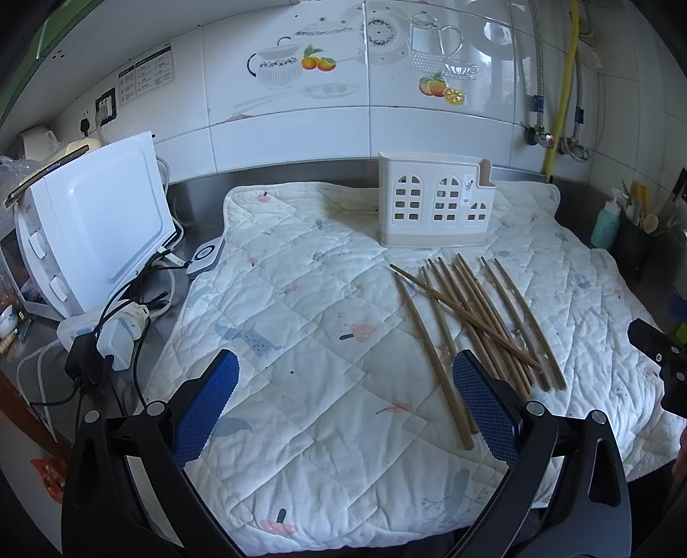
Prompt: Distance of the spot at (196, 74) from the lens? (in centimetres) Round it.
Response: 36 cm

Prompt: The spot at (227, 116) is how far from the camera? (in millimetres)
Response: 425 mm

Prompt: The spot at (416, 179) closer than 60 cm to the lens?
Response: yes

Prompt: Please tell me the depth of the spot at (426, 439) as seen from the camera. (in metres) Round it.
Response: 0.17 m

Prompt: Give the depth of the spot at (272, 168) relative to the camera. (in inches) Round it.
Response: 19 in

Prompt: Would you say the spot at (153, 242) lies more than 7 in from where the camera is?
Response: yes

